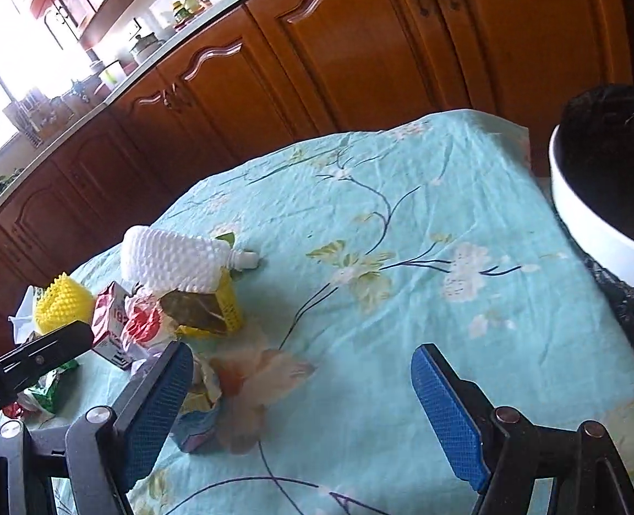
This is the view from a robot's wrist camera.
Need depth of the spot at x=544, y=387 from the camera. Use centimeters. Leave out the unit.
Answer:
12.5
Which is farther away in this picture, the spot at x=245, y=264 or the spot at x=516, y=324?
Answer:
spot at x=245, y=264
Which object, the spot at x=525, y=235 or the spot at x=448, y=25, has more distance to the camera?
Answer:
spot at x=448, y=25
How far away does the spot at x=40, y=294 sit from the point where this was shot? Use centimeters. Leave out the unit.
Answer:
40.1
distance from camera to the spot at x=326, y=448? Use centimeters. Leave out the unit.
Answer:
15.5
